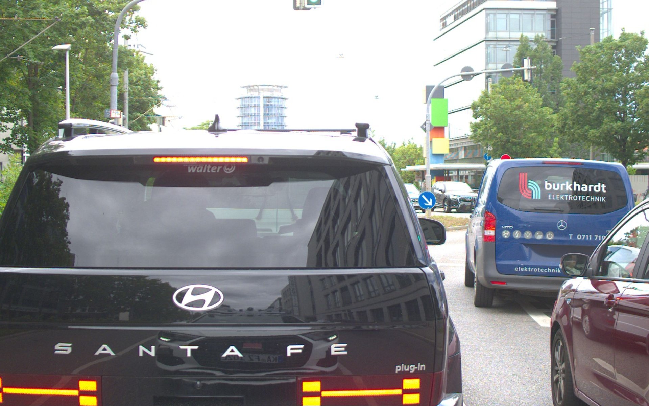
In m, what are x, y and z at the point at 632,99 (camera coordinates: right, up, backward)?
(18.10, 5.72, -67.55)

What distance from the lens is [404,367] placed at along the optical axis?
3.73 m

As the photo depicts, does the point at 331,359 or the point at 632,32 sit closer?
the point at 331,359

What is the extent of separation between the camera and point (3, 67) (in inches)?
1562

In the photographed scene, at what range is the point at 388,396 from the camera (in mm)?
3819

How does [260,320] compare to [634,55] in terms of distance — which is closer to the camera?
[260,320]

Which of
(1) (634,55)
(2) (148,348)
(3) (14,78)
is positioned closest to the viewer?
(2) (148,348)

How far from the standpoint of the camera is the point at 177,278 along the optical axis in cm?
373

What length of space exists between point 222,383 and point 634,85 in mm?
61714

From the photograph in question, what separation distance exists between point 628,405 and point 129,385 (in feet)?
10.2

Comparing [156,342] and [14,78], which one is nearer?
[156,342]

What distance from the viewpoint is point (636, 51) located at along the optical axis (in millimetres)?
64272

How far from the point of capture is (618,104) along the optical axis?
63182 mm

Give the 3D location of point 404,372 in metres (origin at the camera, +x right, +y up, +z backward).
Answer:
(0.27, -0.56, -3.76)

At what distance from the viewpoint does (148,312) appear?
374 centimetres

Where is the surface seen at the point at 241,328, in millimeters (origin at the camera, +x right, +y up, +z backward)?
(-261, -415, -3731)

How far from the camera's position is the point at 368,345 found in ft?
12.4

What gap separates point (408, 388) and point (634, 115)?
6433 cm

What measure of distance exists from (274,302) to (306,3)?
23797 millimetres

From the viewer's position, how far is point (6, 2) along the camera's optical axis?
4086cm

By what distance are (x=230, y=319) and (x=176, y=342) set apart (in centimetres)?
19

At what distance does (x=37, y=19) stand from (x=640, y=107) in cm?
3507

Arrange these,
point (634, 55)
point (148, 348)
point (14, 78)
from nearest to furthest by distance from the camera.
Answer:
point (148, 348) < point (14, 78) < point (634, 55)
